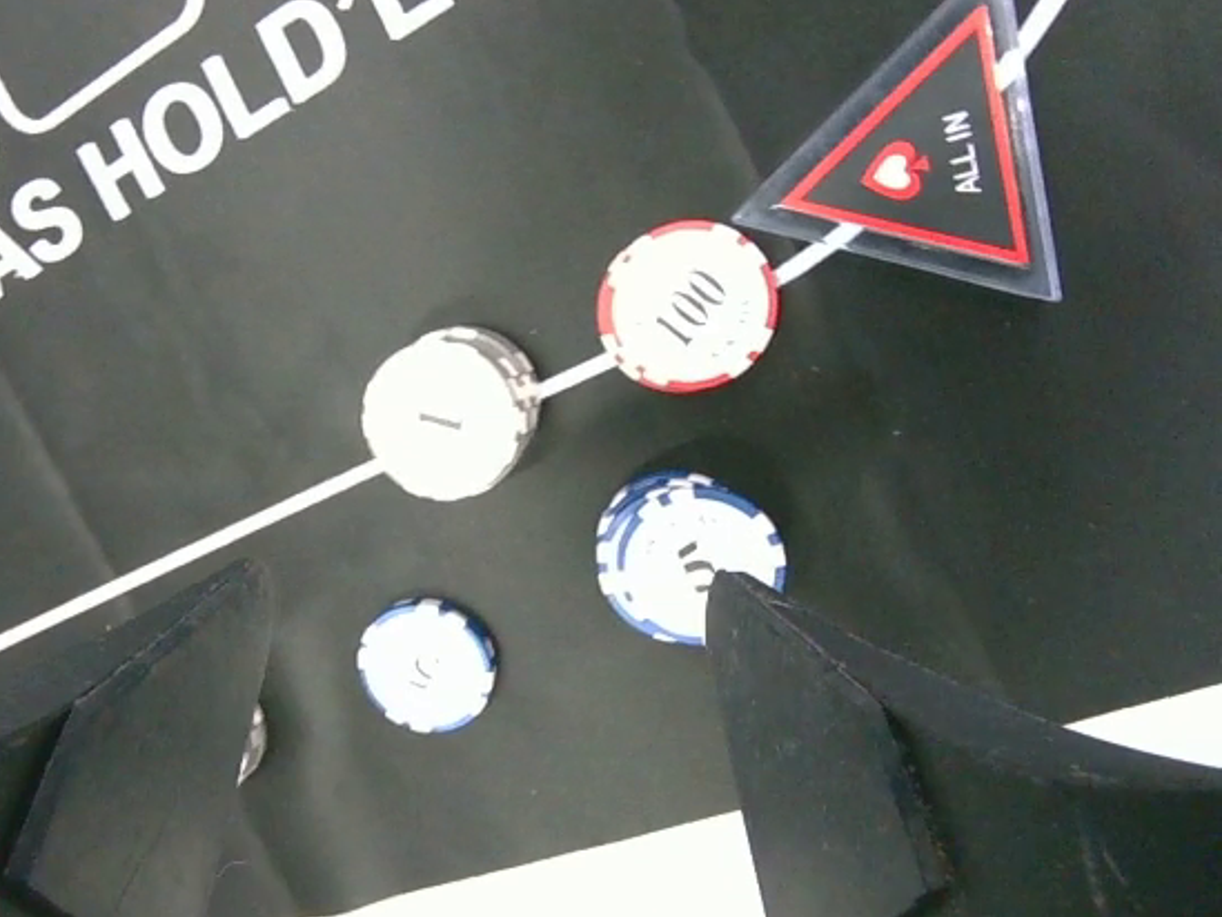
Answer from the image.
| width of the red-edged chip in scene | 4.2 cm |
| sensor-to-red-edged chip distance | 20.7 cm |
